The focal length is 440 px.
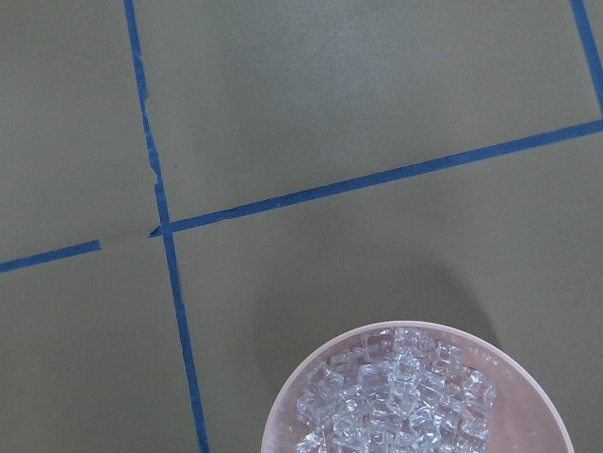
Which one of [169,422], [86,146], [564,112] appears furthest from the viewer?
[86,146]

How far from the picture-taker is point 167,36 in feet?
1.44

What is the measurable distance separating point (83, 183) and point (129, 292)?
122 millimetres

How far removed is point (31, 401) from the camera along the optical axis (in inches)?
17.35

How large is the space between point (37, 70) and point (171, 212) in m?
0.22

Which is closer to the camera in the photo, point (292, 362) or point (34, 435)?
point (292, 362)

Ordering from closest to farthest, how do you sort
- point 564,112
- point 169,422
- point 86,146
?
1. point 564,112
2. point 169,422
3. point 86,146

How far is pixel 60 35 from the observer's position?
0.46 m

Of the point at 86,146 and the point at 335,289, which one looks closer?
the point at 335,289

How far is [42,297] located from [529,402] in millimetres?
448

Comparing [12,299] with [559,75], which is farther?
[12,299]

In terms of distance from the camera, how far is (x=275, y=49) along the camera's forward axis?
418 mm

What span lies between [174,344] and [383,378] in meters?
0.20

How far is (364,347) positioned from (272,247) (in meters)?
0.13

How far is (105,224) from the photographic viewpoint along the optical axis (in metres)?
0.44

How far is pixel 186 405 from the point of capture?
414 mm

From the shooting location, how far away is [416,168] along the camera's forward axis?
39.0 centimetres

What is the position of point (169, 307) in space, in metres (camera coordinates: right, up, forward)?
(-0.129, -0.079, 0.422)

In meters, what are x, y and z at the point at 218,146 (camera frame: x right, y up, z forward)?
(-0.082, 0.076, 0.422)

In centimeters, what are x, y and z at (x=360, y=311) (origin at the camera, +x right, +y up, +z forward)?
(5.2, -7.8, 39.1)

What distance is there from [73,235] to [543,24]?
0.48 meters

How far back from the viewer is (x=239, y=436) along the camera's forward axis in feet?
1.32

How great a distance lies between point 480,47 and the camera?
38.7cm
